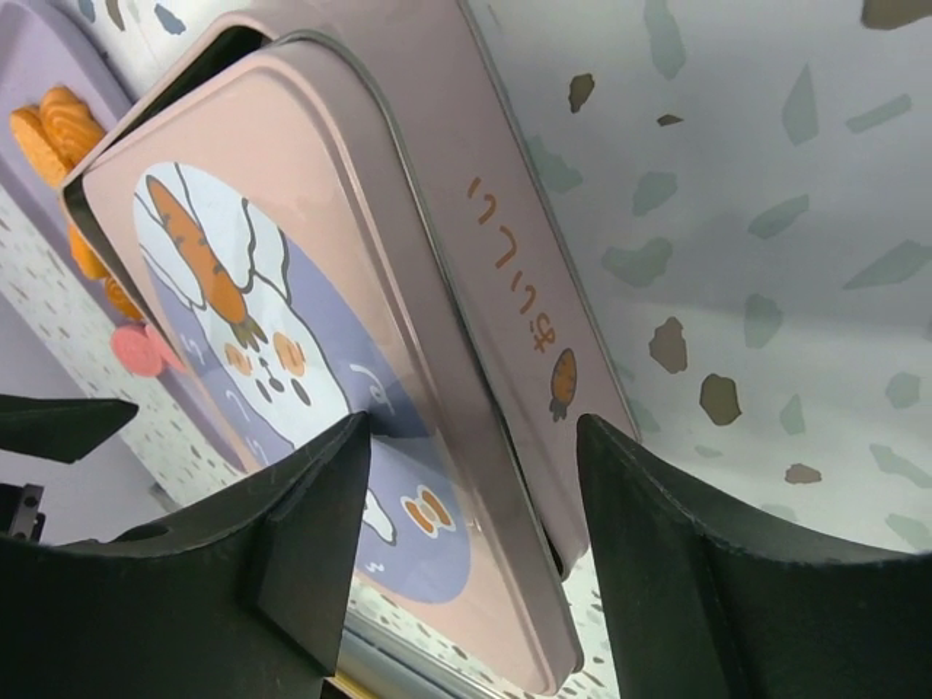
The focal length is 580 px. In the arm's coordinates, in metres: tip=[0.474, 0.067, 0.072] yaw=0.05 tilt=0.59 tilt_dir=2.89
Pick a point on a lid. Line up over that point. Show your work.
Lid: pixel (257, 211)
Going straight down, the gripper lands at: (472, 427)
Gap right in the picture ≈ -0.054 m
Gap up in the picture ≈ 0.050 m
Picture right, in the arm's axes = (cos(yaw), sin(yaw)) = (cos(0.05), sin(0.05)) = (0.999, 0.050)
Picture up, in the arm's axes = (-sin(yaw), cos(yaw)) = (-0.050, 0.999)
Move = gap right × picture right + gap up × picture up = -0.054 × (0.999, 0.050) + 0.050 × (-0.050, 0.999) = (-0.056, 0.047) m
Target = tip + move = (0.474, 0.067) + (-0.056, 0.047) = (0.418, 0.114) m
Distance to move = √((-0.056)² + 0.047²) = 0.073 m
Lined up before moving (within 0.02 m)? 0.073 ≥ 0.02, so no
